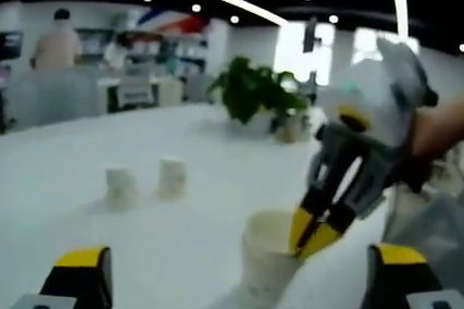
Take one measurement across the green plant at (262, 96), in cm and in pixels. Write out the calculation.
True size: about 34.5 cm
Edges: (215, 80), (298, 109)
Size in the image = sqrt((298 - 215)^2 + (109 - 80)^2) = 88 px
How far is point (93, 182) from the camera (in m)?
0.454
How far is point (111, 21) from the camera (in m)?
4.066
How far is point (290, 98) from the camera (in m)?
0.846
